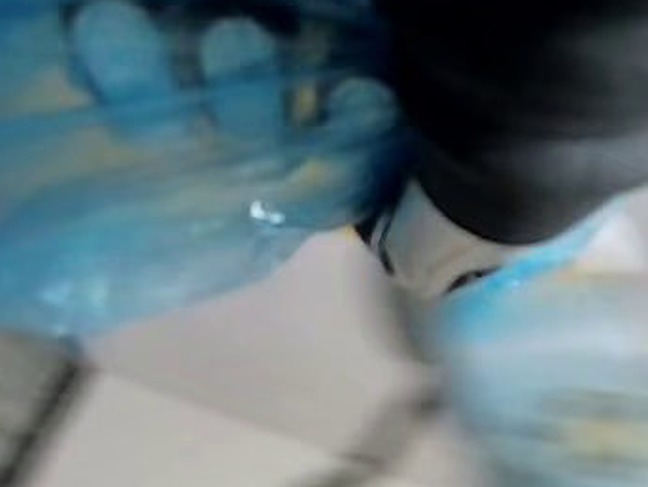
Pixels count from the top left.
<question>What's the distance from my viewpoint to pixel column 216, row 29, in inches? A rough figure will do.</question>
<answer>3 inches, roughly.</answer>
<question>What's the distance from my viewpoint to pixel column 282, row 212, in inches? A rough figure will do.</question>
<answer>3 inches, roughly.</answer>
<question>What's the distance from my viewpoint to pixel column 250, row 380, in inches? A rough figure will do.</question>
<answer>35 inches, roughly.</answer>
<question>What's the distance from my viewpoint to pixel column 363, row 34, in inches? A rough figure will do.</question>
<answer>3 inches, roughly.</answer>
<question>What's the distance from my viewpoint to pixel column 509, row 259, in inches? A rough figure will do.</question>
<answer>3 inches, roughly.</answer>
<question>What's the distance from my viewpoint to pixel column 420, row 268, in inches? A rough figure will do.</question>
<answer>3 inches, roughly.</answer>
